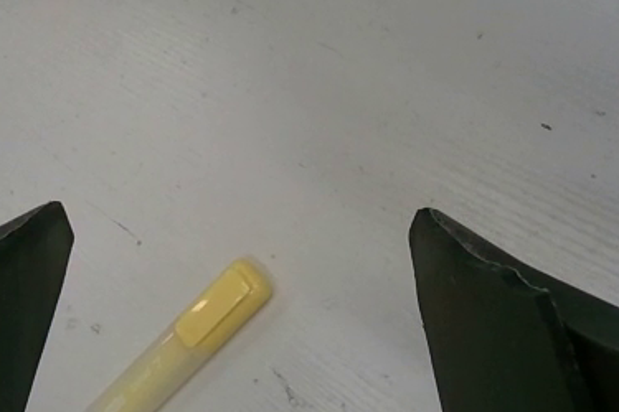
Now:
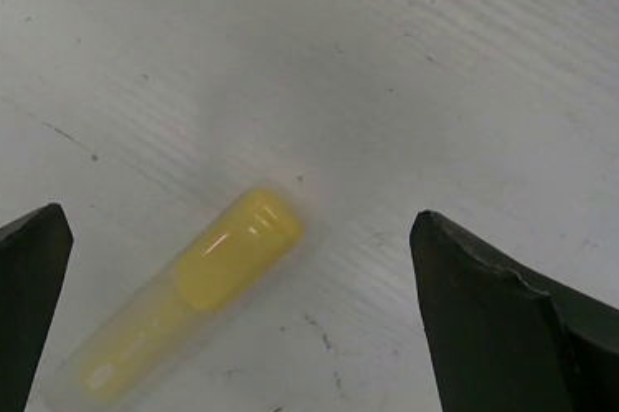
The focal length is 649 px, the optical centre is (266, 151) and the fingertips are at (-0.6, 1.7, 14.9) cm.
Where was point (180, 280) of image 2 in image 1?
[180, 325]
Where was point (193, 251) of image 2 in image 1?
[192, 307]
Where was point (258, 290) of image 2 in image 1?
[240, 346]
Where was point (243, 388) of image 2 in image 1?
out of view
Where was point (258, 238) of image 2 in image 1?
[239, 291]
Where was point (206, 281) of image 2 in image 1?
[197, 322]
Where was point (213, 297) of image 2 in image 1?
[201, 334]
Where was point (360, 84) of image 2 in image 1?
[315, 187]
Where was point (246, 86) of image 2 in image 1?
[240, 191]
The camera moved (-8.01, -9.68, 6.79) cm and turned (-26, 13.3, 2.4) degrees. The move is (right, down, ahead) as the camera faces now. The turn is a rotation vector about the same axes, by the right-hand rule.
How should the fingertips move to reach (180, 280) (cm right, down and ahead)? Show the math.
Match in image 1: (180, 325)
Lens distortion: small
Without the rotation = (180, 325) rotated by (26, -13.3, -2.4) degrees = (21, 32)
Shift in y = 32 − 280 = -248 px
Pixels from centre = 32 − 151 = -119 px
Depth = (focal length × move down − pixels from centre × move ahead) ÷ shift = (649 × (-9.68) − (-119) × 6.79) ÷ (-248) = (-6282.32 − (-808.01)) ÷ (-248) = -5474.31 ÷ (-248) = 22.1 cm
Right of the camera = (x − centre x) × depth ÷ focal length = (180 − 266) × 22.1 ÷ 649 = -2.9 cm
Down from the camera = (y − centre y) × depth ÷ focal length = (280 − 151) × 22.1 ÷ 649 = 4.4 cm
From the fingertips = (right, down, depth) − fingertips = (-2.9, 4.4, 22.1) − (-0.6, 1.7, 14.9) = (-2.3, 2.7, 7.2) cm
Would closing now pinch that exact spot? no
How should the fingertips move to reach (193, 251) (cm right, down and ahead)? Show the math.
Match in image 1: (192, 307)
Lens distortion: small
Without the rotation = (192, 307) rotated by (26, -13.3, -2.4) degrees = (31, 13)
Shift in y = 13 − 251 = -238 px
Pixels from centre = 13 − 151 = -138 px
Depth = (focal length × move down − pixels from centre × move ahead) ÷ shift = (649 × (-9.68) − (-138) × 6.79) ÷ (-238) = (-6282.32 − (-937.02)) ÷ (-238) = -5345.3 ÷ (-238) = 22.5 cm
Right of the camera = (x − centre x) × depth ÷ focal length = (193 − 266) × 22.5 ÷ 649 = -2.5 cm
Down from the camera = (y − centre y) × depth ÷ focal length = (251 − 151) × 22.5 ÷ 649 = 3.5 cm
From the fingertips = (right, down, depth) − fingertips = (-2.5, 3.5, 22.5) − (-0.6, 1.7, 14.9) = (-1.9, 1.8, 7.6) cm
Would closing now pinch that exact spot? no
